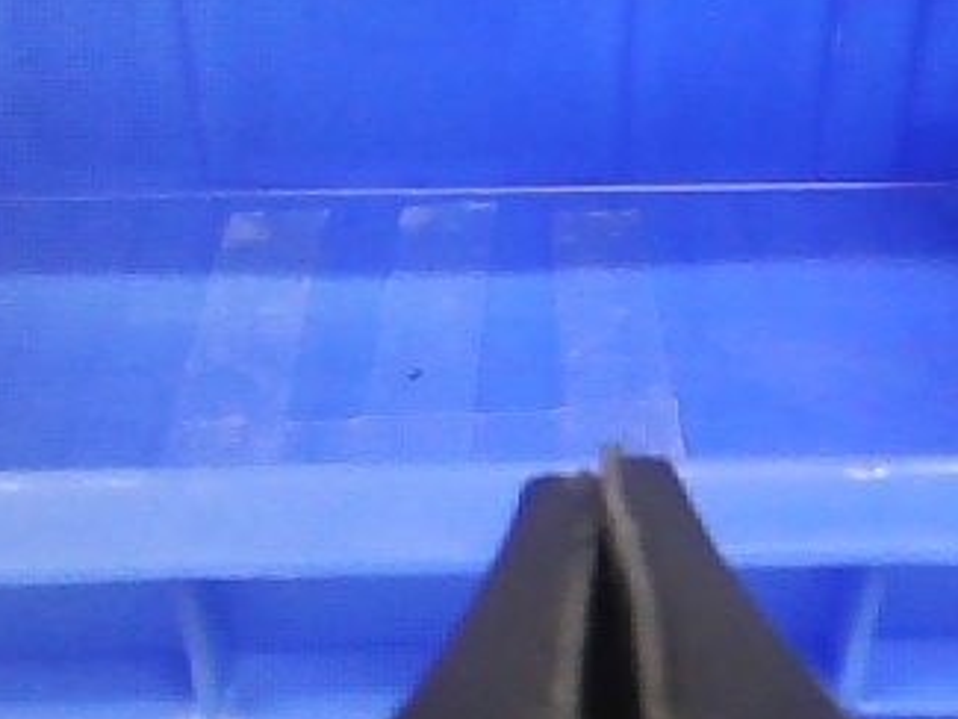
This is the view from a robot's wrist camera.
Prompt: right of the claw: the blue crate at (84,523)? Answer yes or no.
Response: no

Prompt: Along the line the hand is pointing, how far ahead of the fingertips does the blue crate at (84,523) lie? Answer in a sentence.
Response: Along where the gripper points, the separation between its tips and the blue crate at (84,523) is 2.8 cm.

